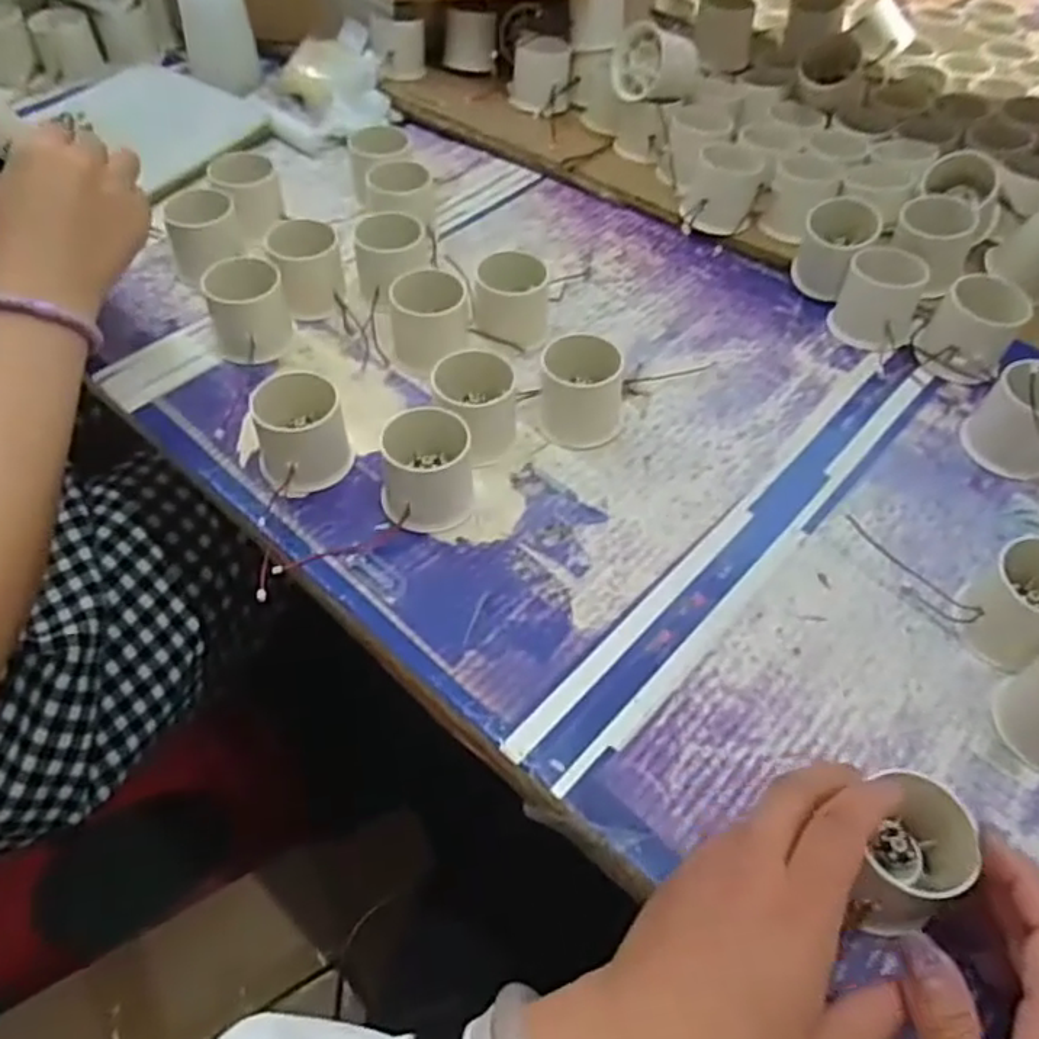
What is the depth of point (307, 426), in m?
0.459
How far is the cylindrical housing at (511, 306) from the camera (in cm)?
55.9
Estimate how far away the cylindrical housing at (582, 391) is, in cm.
50.5
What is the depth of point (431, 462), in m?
0.445
